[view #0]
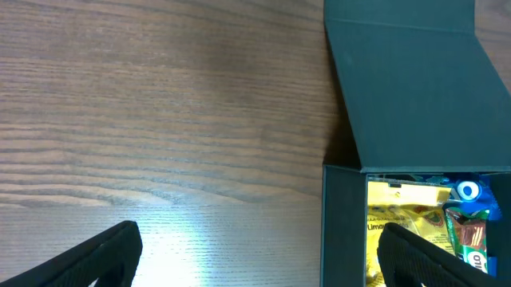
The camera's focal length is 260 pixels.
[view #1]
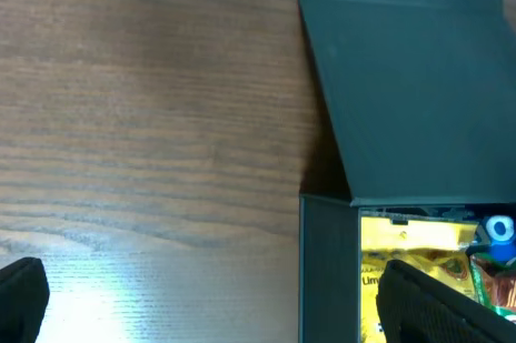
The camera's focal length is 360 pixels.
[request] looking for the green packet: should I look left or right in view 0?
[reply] right
